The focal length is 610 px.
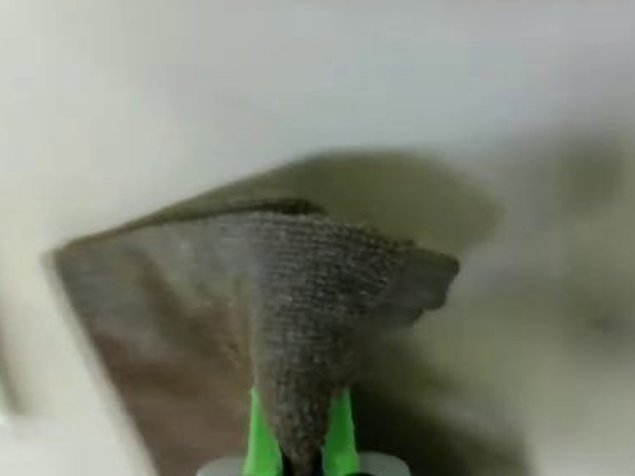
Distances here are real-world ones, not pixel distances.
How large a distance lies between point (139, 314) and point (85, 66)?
0.08m

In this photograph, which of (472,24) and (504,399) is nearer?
(472,24)

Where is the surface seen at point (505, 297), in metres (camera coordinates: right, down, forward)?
(0.052, 0.016, 0.164)

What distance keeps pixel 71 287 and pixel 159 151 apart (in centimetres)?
6.4

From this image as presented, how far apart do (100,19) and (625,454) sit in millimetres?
214

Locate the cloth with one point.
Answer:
(271, 311)

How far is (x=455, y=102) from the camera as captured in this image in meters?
0.15

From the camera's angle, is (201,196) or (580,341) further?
(201,196)

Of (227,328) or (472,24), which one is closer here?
(472,24)

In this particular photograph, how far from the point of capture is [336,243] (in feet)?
0.46

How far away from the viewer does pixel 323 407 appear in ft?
0.41

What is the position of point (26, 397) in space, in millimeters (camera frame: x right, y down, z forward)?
(-138, 76, 264)

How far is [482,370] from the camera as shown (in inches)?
6.84

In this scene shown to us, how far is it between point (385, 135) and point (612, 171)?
0.06 m

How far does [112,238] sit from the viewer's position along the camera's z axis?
0.20m

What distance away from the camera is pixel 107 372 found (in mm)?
205

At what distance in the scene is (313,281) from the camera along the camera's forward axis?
138 millimetres

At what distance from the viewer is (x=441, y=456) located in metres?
0.19
